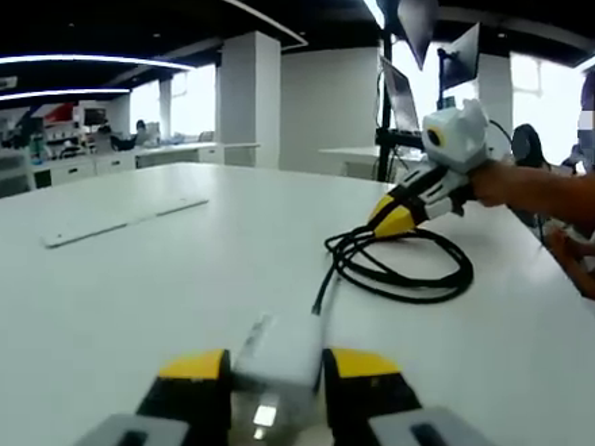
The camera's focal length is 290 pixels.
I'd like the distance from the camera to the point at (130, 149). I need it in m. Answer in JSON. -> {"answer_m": 2.821}
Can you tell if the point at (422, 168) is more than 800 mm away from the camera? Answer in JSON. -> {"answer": false}
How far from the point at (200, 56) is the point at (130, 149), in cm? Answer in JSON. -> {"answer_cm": 322.5}
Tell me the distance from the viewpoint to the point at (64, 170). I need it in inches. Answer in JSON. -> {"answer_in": 64.6}
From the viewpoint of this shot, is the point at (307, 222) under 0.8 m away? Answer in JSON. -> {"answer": true}
